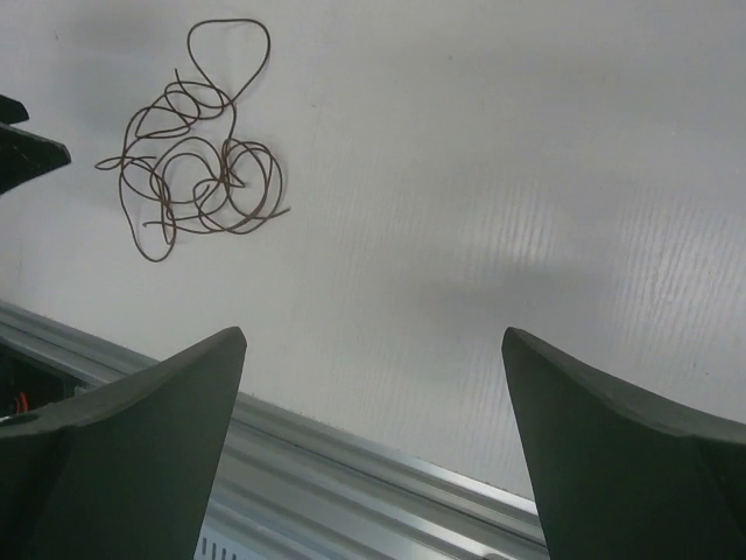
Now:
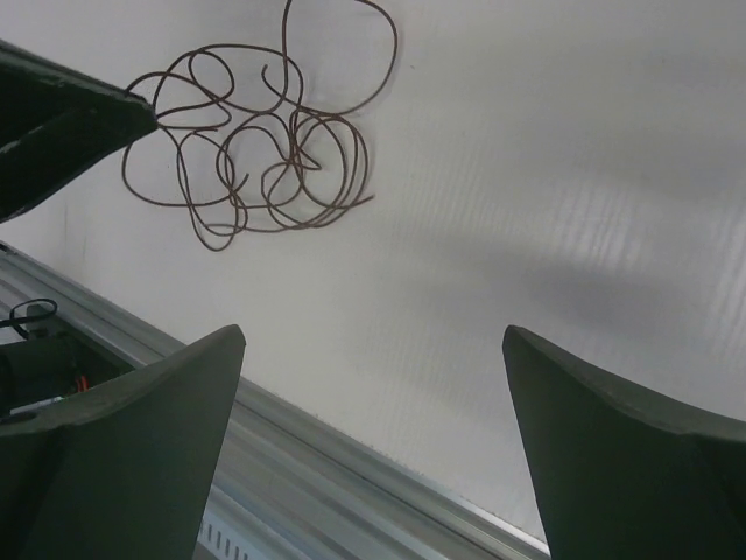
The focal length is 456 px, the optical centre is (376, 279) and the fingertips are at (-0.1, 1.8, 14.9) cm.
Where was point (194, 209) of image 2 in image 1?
[134, 225]
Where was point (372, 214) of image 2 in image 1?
[289, 223]
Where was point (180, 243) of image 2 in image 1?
[119, 256]
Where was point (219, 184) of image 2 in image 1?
[155, 199]
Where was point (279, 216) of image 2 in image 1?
[207, 222]
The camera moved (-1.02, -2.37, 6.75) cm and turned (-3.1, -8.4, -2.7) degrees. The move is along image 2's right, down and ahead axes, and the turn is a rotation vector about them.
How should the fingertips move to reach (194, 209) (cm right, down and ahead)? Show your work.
Match in image 1: (134, 225)
Lens distortion: small, but there's too little parallax to triangulate reliably
Depth ≈ 34.4 cm
Right of the camera ≈ -13.9 cm
Down from the camera ≈ -5.3 cm
Offset = (right, down, depth) - fingertips = (-13.9, -5.3, 34.4) - (-0.1, 1.8, 14.9) = (-13.8, -7.1, 19.5) cm
Would closing now pinch that exact spot? no
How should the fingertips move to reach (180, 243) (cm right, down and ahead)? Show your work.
Match in image 1: (119, 256)
Lens distortion: small, but there's too little parallax to triangulate reliably
Depth ≈ 35.6 cm
Right of the camera ≈ -15.5 cm
Down from the camera ≈ -2.8 cm
Offset = (right, down, depth) - fingertips = (-15.5, -2.8, 35.6) - (-0.1, 1.8, 14.9) = (-15.4, -4.6, 20.7) cm
Would closing now pinch that exact spot? no
